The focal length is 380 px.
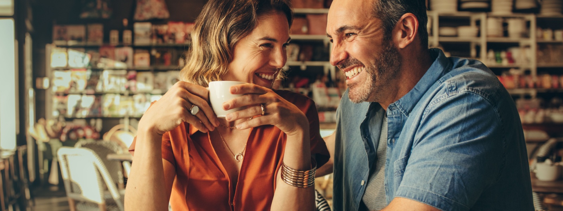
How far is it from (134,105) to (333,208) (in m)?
5.61

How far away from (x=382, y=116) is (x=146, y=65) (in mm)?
5710

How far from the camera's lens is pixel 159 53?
20.6 ft

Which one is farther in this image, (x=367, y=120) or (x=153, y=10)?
(x=153, y=10)

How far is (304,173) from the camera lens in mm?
985

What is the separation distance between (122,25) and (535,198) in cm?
644

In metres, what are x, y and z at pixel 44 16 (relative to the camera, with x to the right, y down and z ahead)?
(-4.11, -1.55, 6.63)

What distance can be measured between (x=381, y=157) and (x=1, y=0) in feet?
21.7

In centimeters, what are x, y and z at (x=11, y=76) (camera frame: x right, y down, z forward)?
(-398, -43, 564)

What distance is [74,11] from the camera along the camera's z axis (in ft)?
21.7

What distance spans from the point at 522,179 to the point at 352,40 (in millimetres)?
574

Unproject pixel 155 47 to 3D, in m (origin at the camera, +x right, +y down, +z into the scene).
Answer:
(-2.09, -0.96, 6.30)

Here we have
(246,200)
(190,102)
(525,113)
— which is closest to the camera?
(190,102)

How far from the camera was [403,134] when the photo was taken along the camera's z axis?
3.43ft

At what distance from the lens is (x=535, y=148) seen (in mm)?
4473

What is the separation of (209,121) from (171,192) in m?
0.36

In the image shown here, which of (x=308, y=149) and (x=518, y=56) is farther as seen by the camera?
(x=518, y=56)

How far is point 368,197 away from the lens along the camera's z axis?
1166mm

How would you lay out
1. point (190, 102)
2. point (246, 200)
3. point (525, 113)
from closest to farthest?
point (190, 102) → point (246, 200) → point (525, 113)

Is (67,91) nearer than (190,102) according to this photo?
No

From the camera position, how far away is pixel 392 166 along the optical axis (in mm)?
1065

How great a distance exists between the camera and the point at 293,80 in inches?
222

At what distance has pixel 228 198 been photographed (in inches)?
42.6
